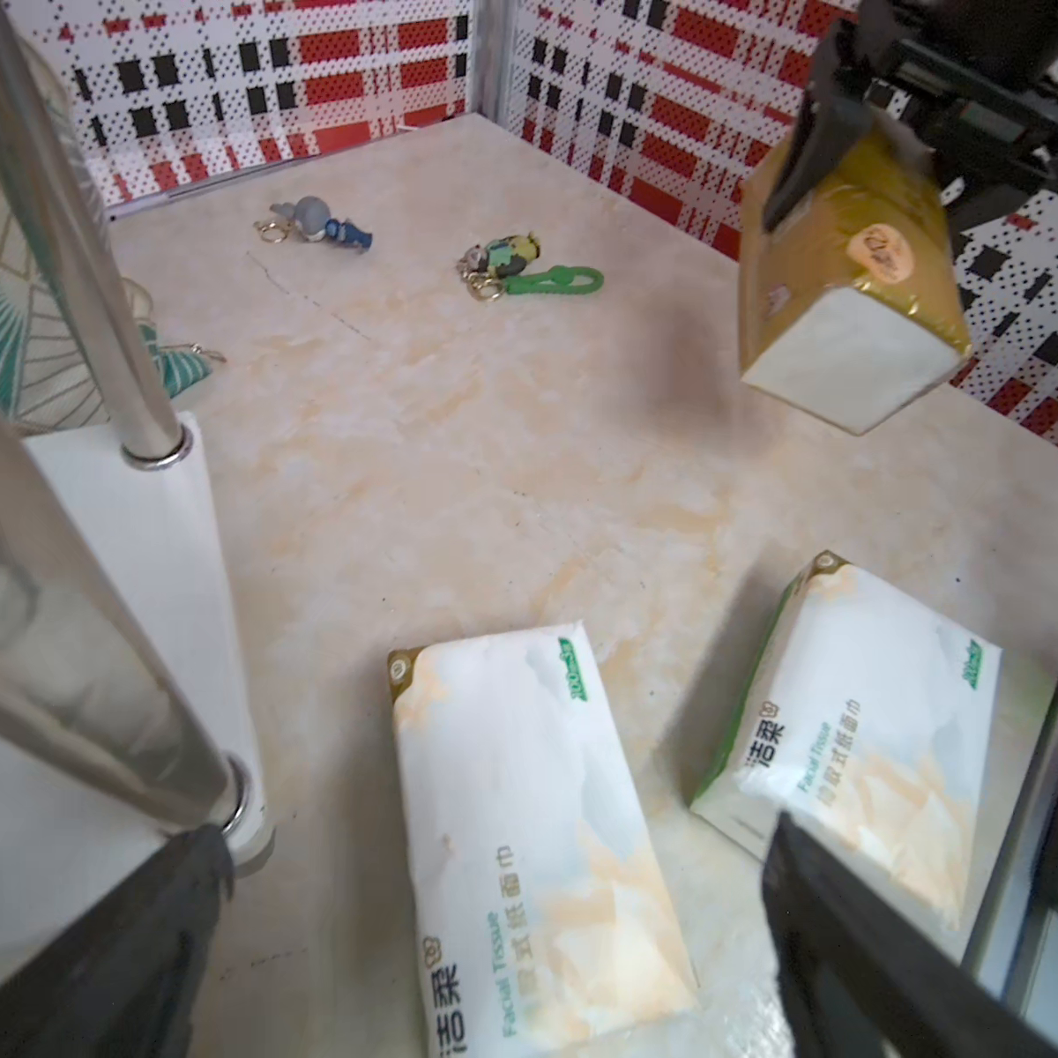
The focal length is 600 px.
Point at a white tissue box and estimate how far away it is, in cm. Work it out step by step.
Location: (529, 824)
Opposite edges: (408, 860), (647, 826)
Size in the image = √((647 − 408)² + (860 − 826)²) = 241 px
Real size ≈ 8.5 cm
Depth = focal length × real size / size in the image = 600 × 8.5 / 241 = 21.2 cm
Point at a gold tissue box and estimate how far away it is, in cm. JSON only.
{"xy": [850, 273], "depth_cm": 26.7}
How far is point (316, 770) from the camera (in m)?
0.27
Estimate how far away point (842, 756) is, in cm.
23.5
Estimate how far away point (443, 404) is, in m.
0.41
